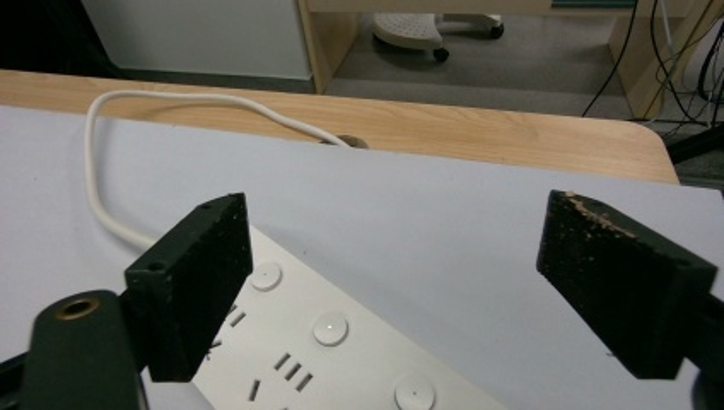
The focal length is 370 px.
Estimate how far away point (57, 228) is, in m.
0.256
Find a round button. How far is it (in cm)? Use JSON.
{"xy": [330, 325], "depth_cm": 15.5}
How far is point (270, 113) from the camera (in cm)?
35.9
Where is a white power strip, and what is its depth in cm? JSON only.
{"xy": [304, 354], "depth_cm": 14.9}
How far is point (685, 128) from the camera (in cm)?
116.1
